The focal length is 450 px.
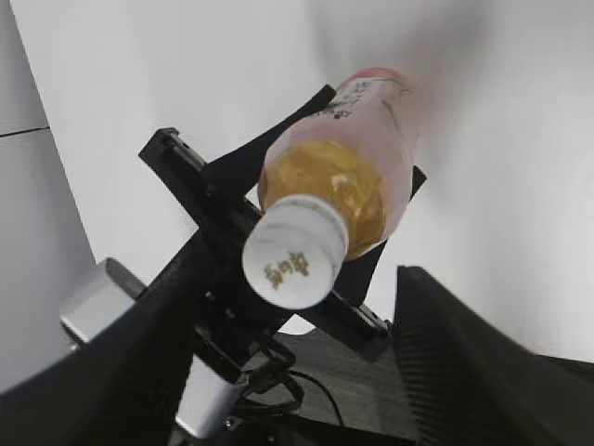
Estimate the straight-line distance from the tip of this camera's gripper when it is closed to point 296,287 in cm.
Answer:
3.2

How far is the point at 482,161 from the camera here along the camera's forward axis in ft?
1.042

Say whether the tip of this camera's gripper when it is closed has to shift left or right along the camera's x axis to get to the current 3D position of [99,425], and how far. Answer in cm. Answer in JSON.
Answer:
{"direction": "left", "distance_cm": 2.8}

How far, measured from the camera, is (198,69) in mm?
455

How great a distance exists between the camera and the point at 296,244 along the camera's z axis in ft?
0.500

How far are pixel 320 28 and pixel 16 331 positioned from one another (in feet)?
2.142

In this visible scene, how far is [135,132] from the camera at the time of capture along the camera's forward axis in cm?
55.3

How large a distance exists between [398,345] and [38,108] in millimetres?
731

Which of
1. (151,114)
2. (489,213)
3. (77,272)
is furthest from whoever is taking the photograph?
(77,272)

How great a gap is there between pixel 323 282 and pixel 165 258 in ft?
1.640

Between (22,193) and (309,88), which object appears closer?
(309,88)

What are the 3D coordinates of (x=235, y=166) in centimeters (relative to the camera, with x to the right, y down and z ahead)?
(-3.6, -2.2, 25.5)

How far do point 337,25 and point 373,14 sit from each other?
3.1 cm

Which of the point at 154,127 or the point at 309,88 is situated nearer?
the point at 309,88

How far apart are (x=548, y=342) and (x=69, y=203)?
2.337 feet

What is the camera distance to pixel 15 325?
69.9cm

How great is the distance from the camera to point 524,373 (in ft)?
0.237

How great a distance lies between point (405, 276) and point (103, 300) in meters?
0.137

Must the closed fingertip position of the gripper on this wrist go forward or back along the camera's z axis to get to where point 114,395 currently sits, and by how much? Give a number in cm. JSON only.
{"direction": "back", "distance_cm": 4.9}

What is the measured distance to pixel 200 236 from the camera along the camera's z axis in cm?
25.8

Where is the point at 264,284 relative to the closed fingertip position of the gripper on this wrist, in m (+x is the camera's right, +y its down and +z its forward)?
(-0.011, 0.001, 0.035)

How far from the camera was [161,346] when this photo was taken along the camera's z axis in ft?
0.311

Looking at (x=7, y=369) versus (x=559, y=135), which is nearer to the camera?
(x=559, y=135)

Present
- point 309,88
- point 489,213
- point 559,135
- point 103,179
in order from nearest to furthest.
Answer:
point 559,135 < point 489,213 < point 309,88 < point 103,179

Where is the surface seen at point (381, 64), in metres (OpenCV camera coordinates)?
(0.061, -0.105, 0.338)

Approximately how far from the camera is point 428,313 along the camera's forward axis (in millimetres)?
94

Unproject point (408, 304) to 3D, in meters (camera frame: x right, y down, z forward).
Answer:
(0.025, 0.023, 0.106)
